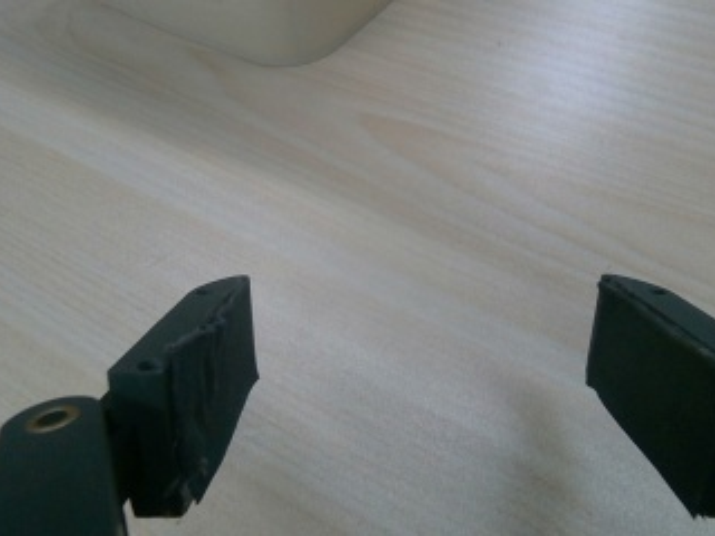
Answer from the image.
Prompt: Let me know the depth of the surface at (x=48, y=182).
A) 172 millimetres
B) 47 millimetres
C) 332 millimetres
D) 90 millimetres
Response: A) 172 millimetres

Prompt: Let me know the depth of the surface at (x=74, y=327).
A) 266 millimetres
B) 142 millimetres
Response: B) 142 millimetres

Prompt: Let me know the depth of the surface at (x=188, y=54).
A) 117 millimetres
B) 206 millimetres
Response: B) 206 millimetres

